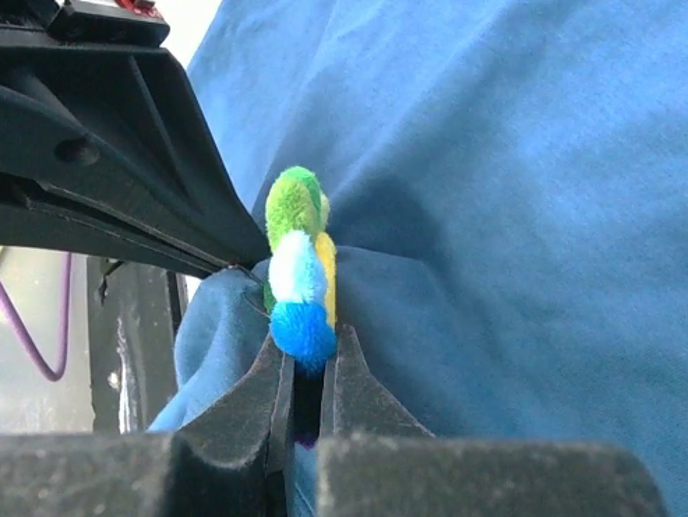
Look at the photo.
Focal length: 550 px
Operator: Compare the depth of the spot at <49, 2> and the spot at <518, 288>; which is closer to the camera?
Robot: the spot at <49, 2>
Operator: Pick the nearer of the spot at <355, 291> and the spot at <148, 193>.
Robot: the spot at <148, 193>
Operator: Give me the depth of the spot at <317, 193>.
Robot: 5.3 inches
Operator: how far between the spot at <489, 401> and the spot at <36, 369>
Robot: 20.0 inches
Operator: the depth at the spot at <489, 401>?
Robot: 6.4 inches
Operator: Does the gap between the lens and the spot at <36, 369> exceed 40 inches?
Robot: no
Operator: how far the spot at <317, 193> from the spot at <49, 2>
Robot: 3.0 inches
